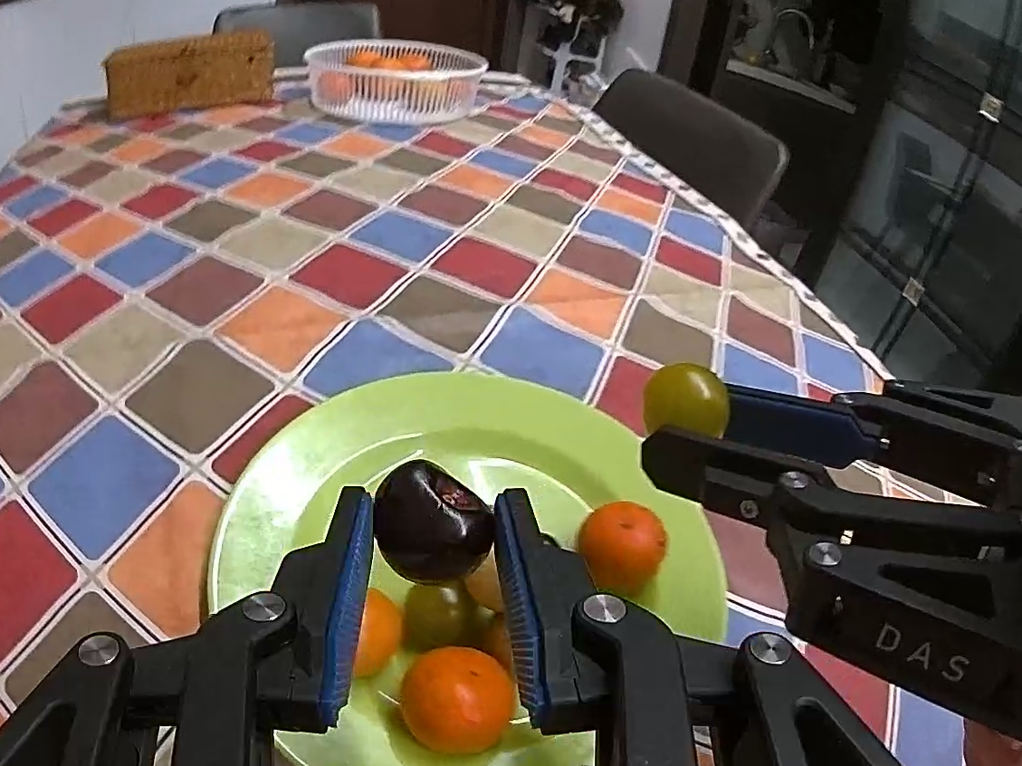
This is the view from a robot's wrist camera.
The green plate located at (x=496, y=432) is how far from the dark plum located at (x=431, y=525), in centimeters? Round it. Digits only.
16

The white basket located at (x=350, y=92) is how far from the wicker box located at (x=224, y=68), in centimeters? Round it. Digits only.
19

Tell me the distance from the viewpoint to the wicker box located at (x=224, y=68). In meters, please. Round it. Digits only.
0.67

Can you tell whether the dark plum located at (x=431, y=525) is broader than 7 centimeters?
no

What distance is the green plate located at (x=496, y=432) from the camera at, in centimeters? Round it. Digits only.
28

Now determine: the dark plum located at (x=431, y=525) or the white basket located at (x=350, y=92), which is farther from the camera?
white basket

